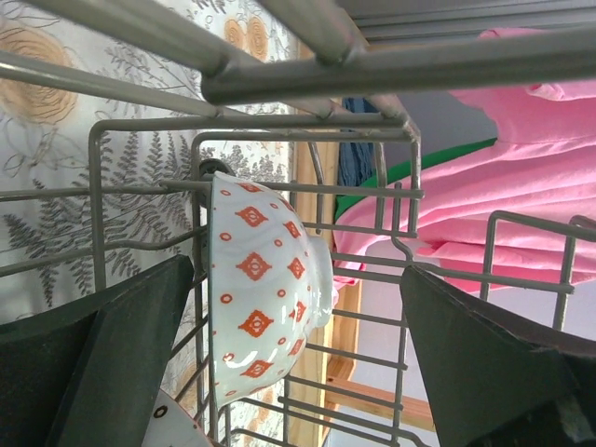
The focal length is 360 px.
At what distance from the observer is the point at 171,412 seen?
13.2cm

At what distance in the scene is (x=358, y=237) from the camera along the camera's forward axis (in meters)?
0.42

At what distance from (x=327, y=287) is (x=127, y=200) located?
126 mm

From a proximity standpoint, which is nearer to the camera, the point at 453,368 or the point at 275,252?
the point at 453,368

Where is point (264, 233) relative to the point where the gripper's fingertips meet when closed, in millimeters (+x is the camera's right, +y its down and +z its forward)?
(-12, -17, 1)

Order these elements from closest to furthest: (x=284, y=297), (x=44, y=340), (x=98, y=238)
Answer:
(x=44, y=340) → (x=284, y=297) → (x=98, y=238)

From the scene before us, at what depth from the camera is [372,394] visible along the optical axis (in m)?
0.57

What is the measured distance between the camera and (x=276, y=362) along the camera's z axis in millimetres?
148

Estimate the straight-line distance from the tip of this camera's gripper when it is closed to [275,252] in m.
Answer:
0.01

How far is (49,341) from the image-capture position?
0.07 m

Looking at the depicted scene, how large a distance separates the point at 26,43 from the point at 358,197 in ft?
1.05

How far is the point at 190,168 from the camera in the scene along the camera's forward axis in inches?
10.07

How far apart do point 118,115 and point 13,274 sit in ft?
0.31

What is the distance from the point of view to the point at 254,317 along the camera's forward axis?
0.14 meters

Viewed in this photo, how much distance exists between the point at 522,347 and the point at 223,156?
26.4cm

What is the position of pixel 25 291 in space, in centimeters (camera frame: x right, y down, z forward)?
(-12.3, 2.8, 16.0)

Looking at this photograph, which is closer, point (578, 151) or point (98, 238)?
point (98, 238)

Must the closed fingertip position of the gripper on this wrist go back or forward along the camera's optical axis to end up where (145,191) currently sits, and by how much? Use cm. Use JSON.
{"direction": "forward", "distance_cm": 6.0}

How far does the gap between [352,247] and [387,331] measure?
35.5cm

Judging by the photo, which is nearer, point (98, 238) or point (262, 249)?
point (262, 249)

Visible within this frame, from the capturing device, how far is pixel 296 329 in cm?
15.0

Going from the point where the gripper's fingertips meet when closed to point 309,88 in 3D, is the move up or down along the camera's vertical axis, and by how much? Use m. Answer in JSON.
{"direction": "up", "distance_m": 0.047}

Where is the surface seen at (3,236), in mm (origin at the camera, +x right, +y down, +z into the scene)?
(-125, 3, 150)

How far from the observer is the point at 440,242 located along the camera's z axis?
0.57 metres

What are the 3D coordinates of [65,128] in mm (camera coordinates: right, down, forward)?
(-112, -48, 170)

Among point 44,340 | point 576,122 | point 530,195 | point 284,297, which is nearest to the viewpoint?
point 44,340

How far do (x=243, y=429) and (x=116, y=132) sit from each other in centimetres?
32.3
